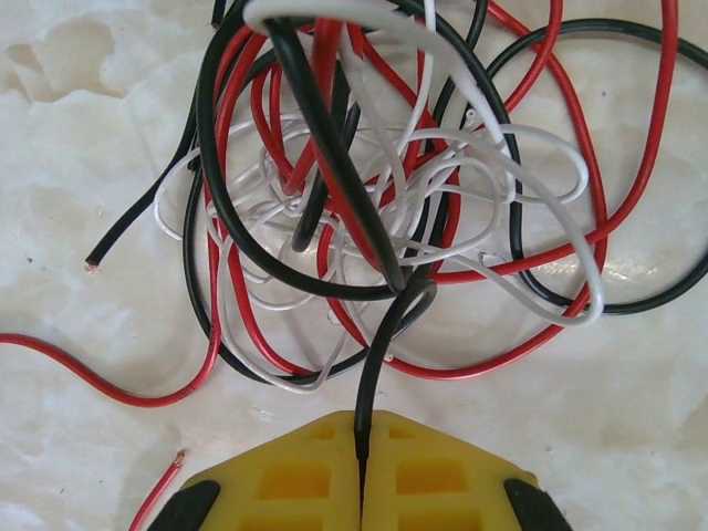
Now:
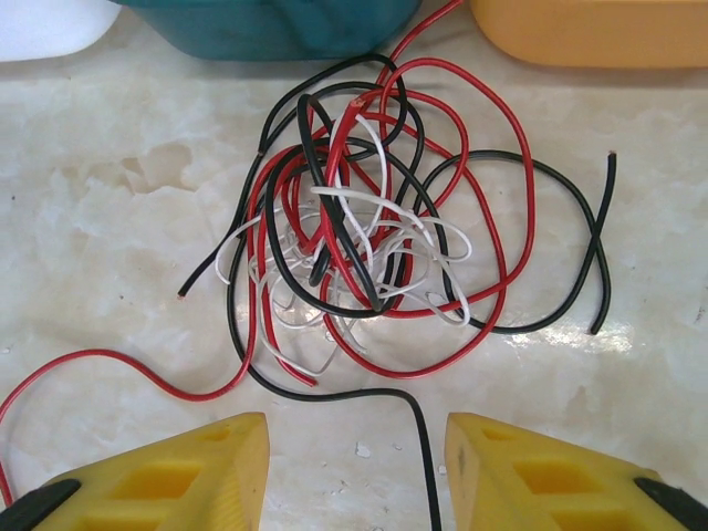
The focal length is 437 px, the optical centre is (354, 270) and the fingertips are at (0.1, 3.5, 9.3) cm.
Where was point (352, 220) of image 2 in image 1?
[373, 135]
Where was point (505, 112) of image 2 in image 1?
out of view
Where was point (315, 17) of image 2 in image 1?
out of view
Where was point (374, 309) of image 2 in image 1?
[395, 287]
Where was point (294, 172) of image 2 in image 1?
[270, 57]
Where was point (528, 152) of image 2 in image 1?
[674, 20]
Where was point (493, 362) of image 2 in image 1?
[579, 355]
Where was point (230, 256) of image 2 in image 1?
[181, 196]
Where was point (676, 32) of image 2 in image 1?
out of view
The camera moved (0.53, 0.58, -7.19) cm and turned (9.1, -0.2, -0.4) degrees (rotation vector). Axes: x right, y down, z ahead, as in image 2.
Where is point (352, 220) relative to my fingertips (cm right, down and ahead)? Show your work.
In image 1: (373, 135)
Lens distortion: small
Corrected for the turn = (373, 135) rotated by (-9.1, 0.2, 0.4) degrees = (375, 208)
Disparity in x = 375 - 352 = 23 px
Pixels from centre = 375 - 354 = 21 px
Depth = (focal length * move right - pixels from centre * move ahead) / disparity = (437 * 0.53 - 21 * (-7.19)) / 23 = (231.61 - (-150.99)) / 23 = 382.6 / 23 = 16.6 cm
Right of the camera = (x - centre x) * depth / focal length = (352 - 354) * 16.6 / 437 = -0.1 cm
Down from the camera = (y - centre y) * depth / focal length = (220 - 270) * 16.6 / 437 = -1.9 cm
Offset = (right, down, depth) - fingertips = (-0.1, -1.9, 16.6) - (0.1, 3.5, 9.3) = (-0.2, -5.4, 7.3) cm
If I closed now, would that point be between the fingertips? no
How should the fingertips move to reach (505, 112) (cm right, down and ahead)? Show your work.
In image 1: out of view, so can't triangulate
Estimated depth: about 20.0 cm
Right of the camera = (x - centre x) * depth / focal length = (505 - 354) * 20.0 / 437 = 6.9 cm
Down from the camera = (y - centre y) * depth / focal length = (112 - 270) * 20.0 / 437 = -7.2 cm
Offset = (right, down, depth) - fingertips = (6.9, -7.2, 20.0) - (0.1, 3.5, 9.3) = (6.8, -10.7, 10.7) cm
If I closed now, would that point be between the fingertips? no
